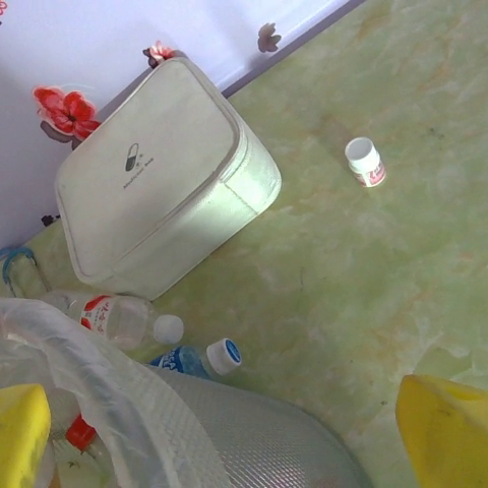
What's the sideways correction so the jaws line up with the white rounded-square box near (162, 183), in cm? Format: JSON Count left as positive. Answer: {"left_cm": 5.9}
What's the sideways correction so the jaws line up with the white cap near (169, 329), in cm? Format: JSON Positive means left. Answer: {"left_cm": 5.0}
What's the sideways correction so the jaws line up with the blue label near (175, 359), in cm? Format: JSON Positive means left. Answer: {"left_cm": 4.0}
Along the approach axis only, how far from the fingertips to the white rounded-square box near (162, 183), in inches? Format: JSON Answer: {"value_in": 14.0}
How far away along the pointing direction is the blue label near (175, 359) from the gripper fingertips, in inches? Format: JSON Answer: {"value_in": 9.1}
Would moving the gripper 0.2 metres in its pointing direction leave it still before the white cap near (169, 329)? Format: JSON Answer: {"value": true}
